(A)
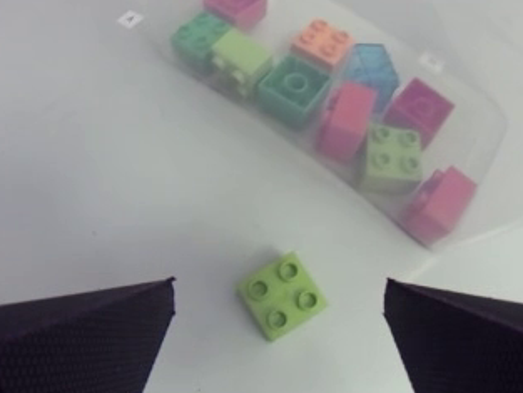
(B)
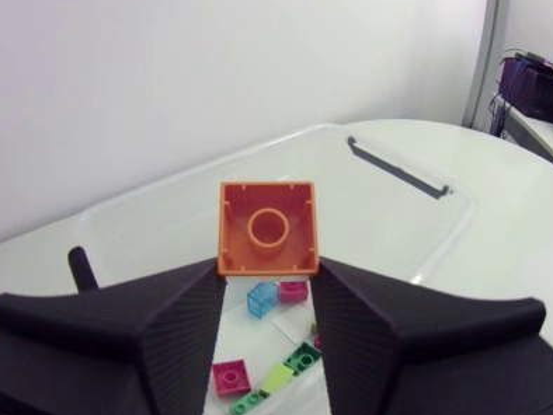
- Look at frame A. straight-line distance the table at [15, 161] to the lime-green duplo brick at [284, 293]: 18.9 centimeters
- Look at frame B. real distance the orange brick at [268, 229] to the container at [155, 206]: 15.7 centimeters
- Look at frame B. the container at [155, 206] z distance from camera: 24.0 centimeters
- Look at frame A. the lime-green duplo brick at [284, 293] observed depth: 16.9 centimeters
